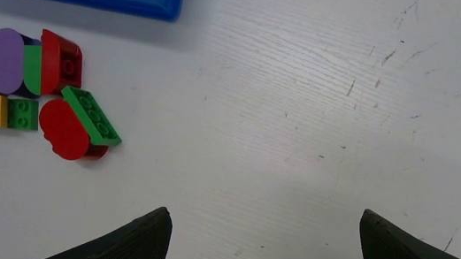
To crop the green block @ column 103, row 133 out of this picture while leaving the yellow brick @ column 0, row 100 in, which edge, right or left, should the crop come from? Right
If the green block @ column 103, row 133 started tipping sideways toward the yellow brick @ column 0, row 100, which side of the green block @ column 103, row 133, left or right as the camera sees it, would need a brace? Left
